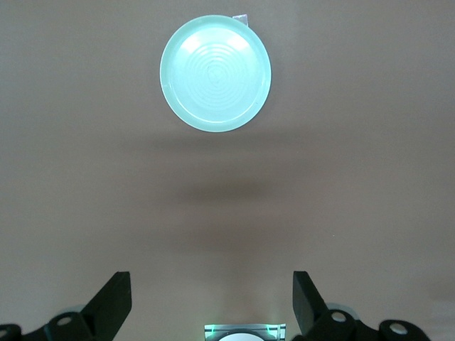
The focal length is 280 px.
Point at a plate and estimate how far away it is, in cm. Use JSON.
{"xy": [215, 72], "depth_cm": 46.6}
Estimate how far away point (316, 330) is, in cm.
9.7
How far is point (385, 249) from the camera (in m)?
0.58
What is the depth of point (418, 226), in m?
0.56
